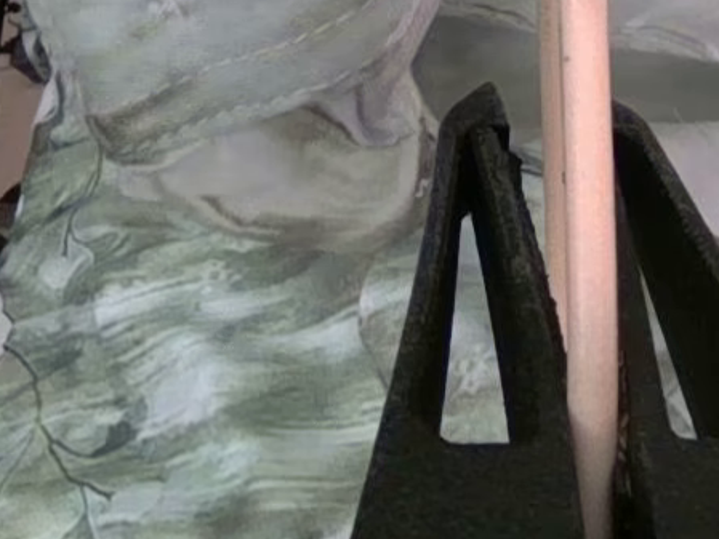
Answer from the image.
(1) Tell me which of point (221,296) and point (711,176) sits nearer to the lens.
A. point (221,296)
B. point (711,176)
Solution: B.
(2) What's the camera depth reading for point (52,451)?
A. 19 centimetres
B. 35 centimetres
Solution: B.
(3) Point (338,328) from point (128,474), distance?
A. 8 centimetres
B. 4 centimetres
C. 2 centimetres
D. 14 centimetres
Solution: A.
